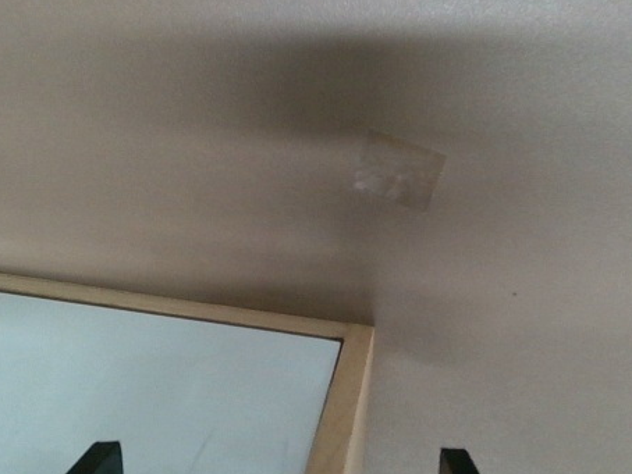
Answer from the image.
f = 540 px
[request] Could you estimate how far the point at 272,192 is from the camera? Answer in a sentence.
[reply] The distance from the camera to the point at 272,192 is 21.0 cm.
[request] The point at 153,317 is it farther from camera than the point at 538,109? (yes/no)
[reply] yes
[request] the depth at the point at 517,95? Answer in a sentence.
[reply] The camera is separated from the point at 517,95 by 17.8 cm.
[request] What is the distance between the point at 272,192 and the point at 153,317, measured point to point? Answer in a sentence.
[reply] The segment joining the point at 272,192 and the point at 153,317 has a length of 7.4 cm.
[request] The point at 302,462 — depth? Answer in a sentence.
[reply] The estimated depth of the point at 302,462 from the camera is 16.6 cm.
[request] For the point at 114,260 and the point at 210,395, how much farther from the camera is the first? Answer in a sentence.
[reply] Relative to the camera, the point at 114,260 is deeper than the point at 210,395 by 4.9 cm.
